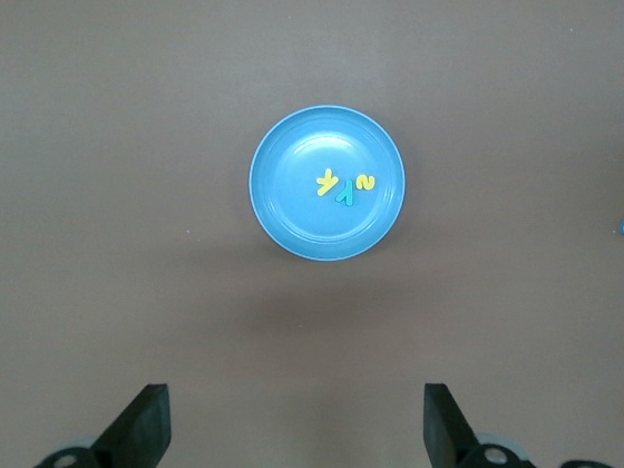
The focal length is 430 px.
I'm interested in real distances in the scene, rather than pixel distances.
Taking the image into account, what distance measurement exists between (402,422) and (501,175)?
15.30 inches

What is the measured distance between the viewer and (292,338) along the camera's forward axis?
0.62 metres

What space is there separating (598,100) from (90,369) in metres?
0.79

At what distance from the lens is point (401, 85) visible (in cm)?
54.7

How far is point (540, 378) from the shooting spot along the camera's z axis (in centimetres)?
63.1

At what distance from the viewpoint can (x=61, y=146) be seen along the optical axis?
56.2 cm

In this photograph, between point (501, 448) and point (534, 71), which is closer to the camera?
point (501, 448)

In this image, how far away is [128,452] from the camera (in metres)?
0.12

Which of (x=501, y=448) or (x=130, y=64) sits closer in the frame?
(x=501, y=448)

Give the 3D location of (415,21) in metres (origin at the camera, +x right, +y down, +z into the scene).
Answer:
(0.129, -0.266, 0.531)

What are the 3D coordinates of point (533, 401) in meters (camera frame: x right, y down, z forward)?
(0.333, 0.253, 0.638)

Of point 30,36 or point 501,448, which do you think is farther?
point 30,36

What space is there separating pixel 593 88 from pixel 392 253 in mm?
339

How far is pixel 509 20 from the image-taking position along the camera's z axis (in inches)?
20.89

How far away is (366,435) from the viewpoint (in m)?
0.65

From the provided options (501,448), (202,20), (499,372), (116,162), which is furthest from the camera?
(499,372)

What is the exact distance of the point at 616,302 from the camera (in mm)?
607

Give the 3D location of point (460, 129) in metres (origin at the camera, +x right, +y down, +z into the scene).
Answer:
(0.195, -0.137, 0.558)

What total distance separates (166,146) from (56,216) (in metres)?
0.18

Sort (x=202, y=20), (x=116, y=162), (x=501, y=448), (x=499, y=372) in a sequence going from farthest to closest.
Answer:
(x=499, y=372) > (x=116, y=162) > (x=202, y=20) > (x=501, y=448)

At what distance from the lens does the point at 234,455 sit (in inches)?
25.82

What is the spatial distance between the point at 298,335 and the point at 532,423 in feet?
1.26

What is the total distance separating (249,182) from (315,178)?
8.7 cm
